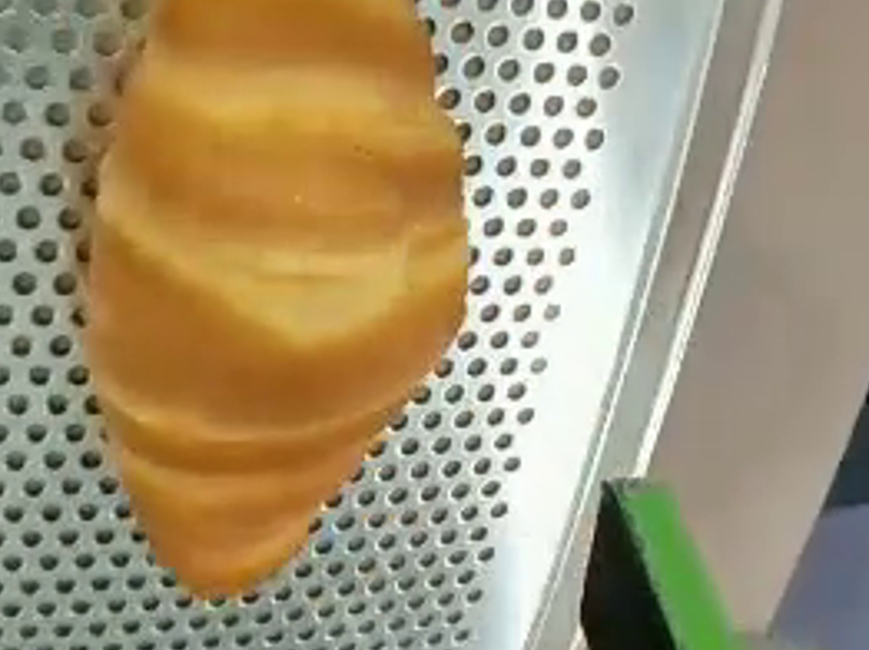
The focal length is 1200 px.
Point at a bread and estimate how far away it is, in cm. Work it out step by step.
Pixel: (280, 233)
Opposite edges: (94, 228), (466, 228)
Apparent span = 466 - 94 = 372 px
Actual span ≈ 6.3 cm
Distance from the camera = focal length · actual span / apparent span = 1200 · 6.3 / 372 = 20.3 cm
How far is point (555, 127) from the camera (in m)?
0.246
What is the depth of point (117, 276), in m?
0.198
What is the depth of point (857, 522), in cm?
167.9
